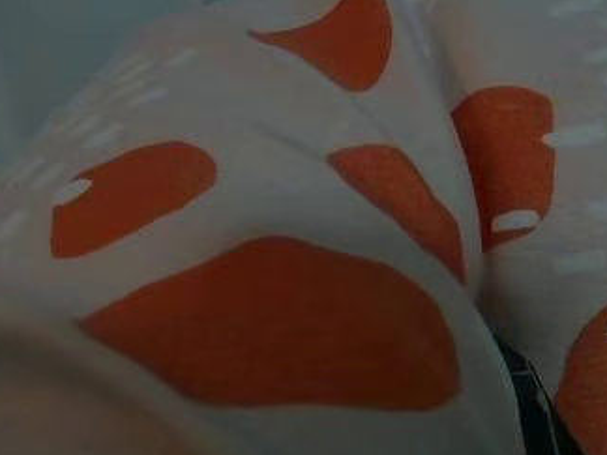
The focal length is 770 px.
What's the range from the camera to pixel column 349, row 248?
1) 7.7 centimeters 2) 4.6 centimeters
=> 1) 7.7 centimeters
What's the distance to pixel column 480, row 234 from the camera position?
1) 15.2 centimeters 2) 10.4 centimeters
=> 2) 10.4 centimeters
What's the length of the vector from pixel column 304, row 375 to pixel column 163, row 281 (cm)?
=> 1.7 centimeters
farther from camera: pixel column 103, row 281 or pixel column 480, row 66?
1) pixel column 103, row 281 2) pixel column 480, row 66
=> 2) pixel column 480, row 66
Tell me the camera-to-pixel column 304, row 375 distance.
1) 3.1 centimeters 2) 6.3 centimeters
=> 2) 6.3 centimeters
